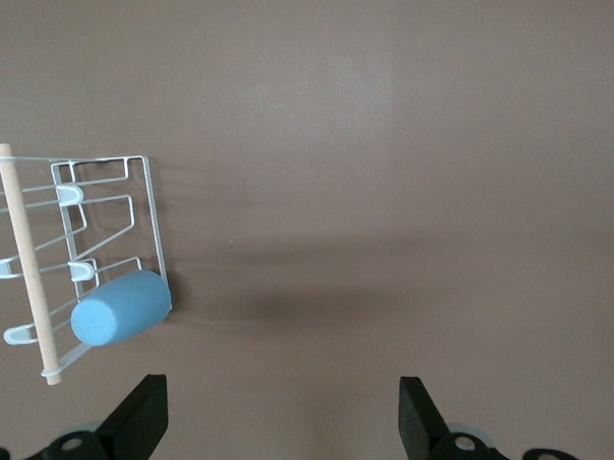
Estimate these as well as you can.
The depth of pixel (x=198, y=423) is 0.604 m.
The distance from the camera to pixel (x=378, y=293) is 0.547 m.
The image puts pixel (x=351, y=70) at a depth of 0.491 m.
The distance separating pixel (x=267, y=433) and pixel (x=378, y=293) is roughly 0.281 m.
In this image, the depth of pixel (x=3, y=391) is roughly 0.610 m.
Seen from the camera, pixel (x=325, y=325) lies at a depth of 0.560 m.
The distance from the camera to pixel (x=228, y=313) comes out to 0.564 m.
